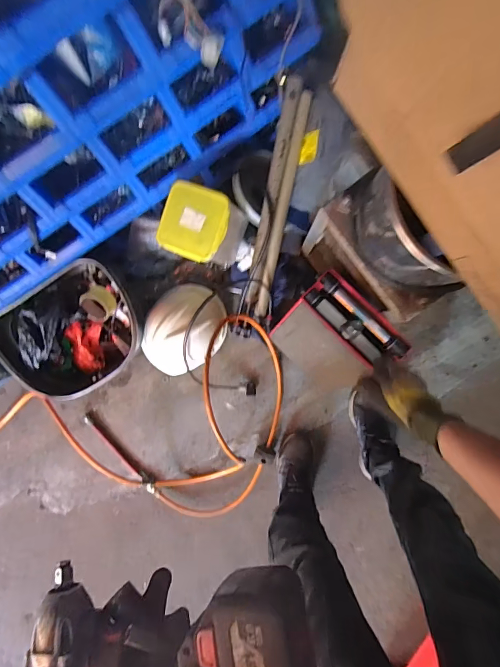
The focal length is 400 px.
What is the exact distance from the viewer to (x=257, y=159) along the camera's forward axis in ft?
3.263

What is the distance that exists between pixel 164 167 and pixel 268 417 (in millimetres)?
726

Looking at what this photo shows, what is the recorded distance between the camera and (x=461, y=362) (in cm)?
112.7

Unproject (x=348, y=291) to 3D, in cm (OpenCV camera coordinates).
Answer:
(19.8, -8.4, 79.8)

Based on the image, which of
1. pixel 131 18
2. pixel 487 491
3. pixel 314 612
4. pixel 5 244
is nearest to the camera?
pixel 487 491

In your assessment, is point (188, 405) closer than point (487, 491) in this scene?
No

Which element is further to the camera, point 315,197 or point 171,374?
point 171,374

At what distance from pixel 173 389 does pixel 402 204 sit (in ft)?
2.847

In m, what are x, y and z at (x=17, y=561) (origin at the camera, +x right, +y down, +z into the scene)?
(-0.715, 0.703, 1.223)

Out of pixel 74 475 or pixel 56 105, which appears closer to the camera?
pixel 56 105

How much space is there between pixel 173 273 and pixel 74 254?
26.7 centimetres

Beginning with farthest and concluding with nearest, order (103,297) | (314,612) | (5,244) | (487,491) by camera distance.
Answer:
1. (103,297)
2. (5,244)
3. (314,612)
4. (487,491)

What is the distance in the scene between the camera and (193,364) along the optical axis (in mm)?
1041

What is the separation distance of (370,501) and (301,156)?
3.141ft

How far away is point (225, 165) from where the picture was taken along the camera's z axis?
3.622 ft

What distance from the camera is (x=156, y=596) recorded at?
15.97 inches

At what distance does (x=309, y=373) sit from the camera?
110.6 cm

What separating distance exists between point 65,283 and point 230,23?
70.8cm

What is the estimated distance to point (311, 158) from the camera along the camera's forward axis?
90.3cm

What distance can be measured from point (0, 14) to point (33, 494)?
118.6 cm

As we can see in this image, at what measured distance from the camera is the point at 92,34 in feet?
1.830

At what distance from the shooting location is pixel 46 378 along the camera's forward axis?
1105 mm

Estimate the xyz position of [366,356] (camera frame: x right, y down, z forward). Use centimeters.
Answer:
(22.3, 4.3, 75.9)
